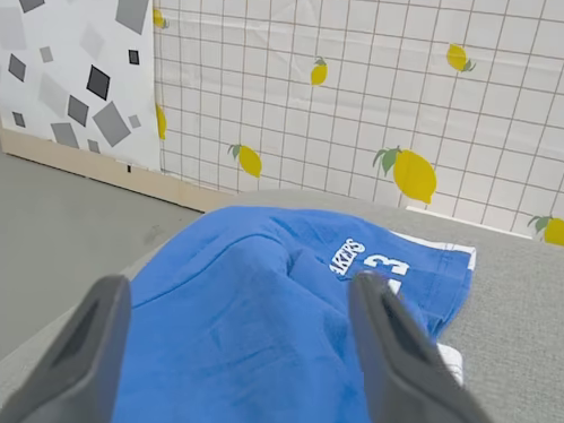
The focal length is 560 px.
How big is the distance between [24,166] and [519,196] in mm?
1221

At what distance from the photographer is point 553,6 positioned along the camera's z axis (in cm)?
85.9

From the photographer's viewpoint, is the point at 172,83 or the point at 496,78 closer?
the point at 496,78

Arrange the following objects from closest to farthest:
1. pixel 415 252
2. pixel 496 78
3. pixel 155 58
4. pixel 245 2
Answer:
pixel 415 252, pixel 496 78, pixel 245 2, pixel 155 58

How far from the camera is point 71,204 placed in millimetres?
1297

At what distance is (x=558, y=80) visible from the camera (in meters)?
0.89

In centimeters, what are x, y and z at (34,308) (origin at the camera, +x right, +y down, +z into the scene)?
(-44.8, 17.2, 94.3)

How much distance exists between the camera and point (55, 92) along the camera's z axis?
4.325 feet

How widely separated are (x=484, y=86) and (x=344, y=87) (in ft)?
0.76

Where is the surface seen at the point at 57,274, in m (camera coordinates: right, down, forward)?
(-0.443, 0.120, 1.037)

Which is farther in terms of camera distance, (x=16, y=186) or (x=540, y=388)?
(x=16, y=186)

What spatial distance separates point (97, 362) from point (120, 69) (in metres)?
1.23

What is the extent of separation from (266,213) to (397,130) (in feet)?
2.19

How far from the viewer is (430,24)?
36.81 inches

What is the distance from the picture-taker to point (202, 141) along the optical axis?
1.20m

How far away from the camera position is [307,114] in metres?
1.08

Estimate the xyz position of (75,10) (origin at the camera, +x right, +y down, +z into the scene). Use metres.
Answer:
(-0.456, -0.445, 1.197)

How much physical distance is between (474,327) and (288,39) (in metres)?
0.78

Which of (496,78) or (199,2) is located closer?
(496,78)

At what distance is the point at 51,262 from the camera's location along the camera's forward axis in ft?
3.51

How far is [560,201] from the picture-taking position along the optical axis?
0.95 metres

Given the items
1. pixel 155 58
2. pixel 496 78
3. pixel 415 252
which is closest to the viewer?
pixel 415 252

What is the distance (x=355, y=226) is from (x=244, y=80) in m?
0.73
